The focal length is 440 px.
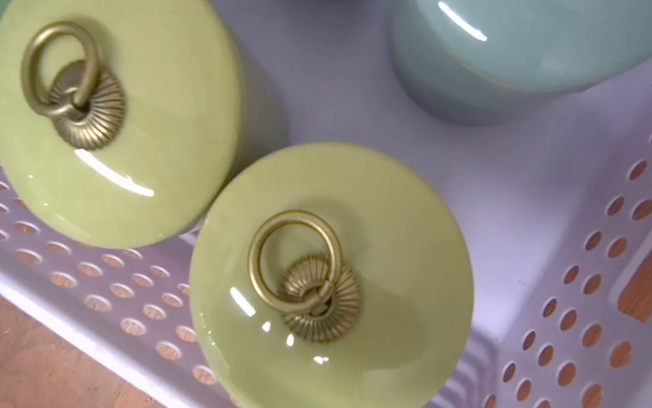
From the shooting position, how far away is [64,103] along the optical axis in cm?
11.0

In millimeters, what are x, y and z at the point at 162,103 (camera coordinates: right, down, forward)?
(-42, -24, 115)

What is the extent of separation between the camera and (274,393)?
0.12 metres

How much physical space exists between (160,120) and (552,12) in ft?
0.33

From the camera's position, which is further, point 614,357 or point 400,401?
point 614,357

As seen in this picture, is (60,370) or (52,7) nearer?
(52,7)

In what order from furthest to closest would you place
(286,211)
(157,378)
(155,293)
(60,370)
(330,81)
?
(60,370), (330,81), (155,293), (157,378), (286,211)

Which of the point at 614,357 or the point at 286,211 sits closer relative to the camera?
the point at 286,211

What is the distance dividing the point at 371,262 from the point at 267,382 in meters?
0.04

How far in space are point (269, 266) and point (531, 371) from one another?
119mm

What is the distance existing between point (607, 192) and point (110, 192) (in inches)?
7.41

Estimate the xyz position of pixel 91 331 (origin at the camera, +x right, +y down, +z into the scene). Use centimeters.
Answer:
(-7.3, 3.7, 13.3)

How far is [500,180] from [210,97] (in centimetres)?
13.3

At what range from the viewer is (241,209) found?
118 millimetres

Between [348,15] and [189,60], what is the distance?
104 mm

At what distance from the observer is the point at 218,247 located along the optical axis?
0.12 m

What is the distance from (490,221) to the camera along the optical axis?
0.646 feet

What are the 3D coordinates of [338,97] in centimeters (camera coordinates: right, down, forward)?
(0.5, -4.4, 20.1)

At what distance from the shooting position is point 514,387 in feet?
0.57

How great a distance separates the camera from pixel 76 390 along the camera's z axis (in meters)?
0.22

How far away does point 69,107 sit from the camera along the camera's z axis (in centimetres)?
10.9

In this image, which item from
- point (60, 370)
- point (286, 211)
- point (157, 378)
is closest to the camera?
point (286, 211)

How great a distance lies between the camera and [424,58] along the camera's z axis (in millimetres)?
146
